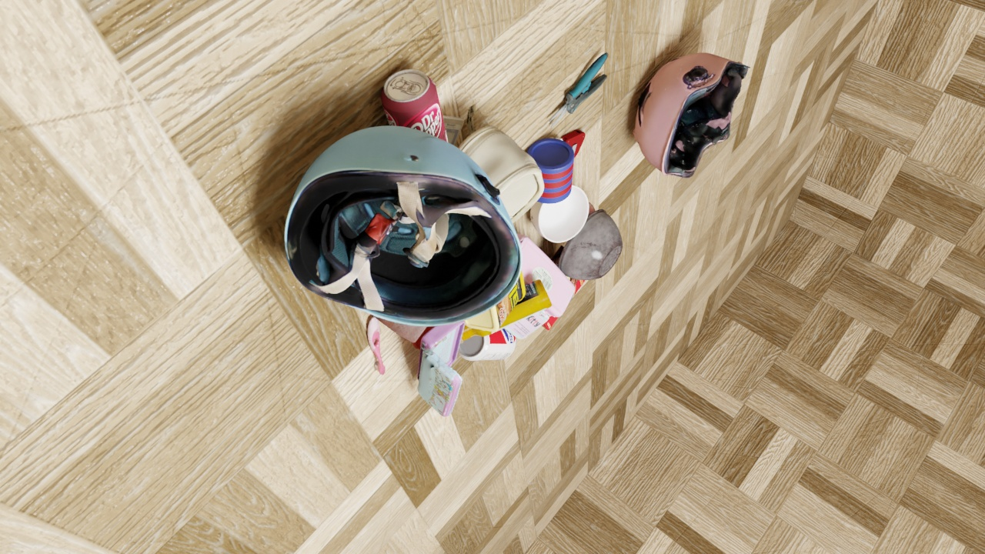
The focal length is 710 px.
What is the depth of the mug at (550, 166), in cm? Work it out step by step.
Edge pixels: (550, 137), (550, 203)
Actual span parallel to the image plane ≈ 10.7 cm
Span in pixels = 203 - 137 = 66 px
Distance = focal length * actual span / span in pixels = 710 * 10.7 / 66 = 115.1 cm
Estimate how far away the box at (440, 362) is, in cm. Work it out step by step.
Edge pixels: (447, 324), (443, 416)
Actual span parallel to the image plane ≈ 14.8 cm
Span in pixels = sqrt((447 - 443)^2 + (416 - 324)^2) = 92 px
Distance = focal length * actual span / span in pixels = 710 * 14.8 / 92 = 114.2 cm
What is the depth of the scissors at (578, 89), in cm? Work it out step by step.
Edge pixels: (608, 55), (549, 121)
Actual span parallel to the image plane ≈ 14.3 cm
Span in pixels = sqrt((608 - 549)^2 + (121 - 55)^2) = 89 px
Distance = focal length * actual span / span in pixels = 710 * 14.3 / 89 = 114.1 cm
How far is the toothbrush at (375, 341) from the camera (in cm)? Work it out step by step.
Edge pixels: (373, 316), (378, 373)
Actual span parallel to the image plane ≈ 8.7 cm
Span in pixels = sqrt((378 - 373)^2 + (373 - 316)^2) = 57 px
Distance = focal length * actual span / span in pixels = 710 * 8.7 / 57 = 108.4 cm
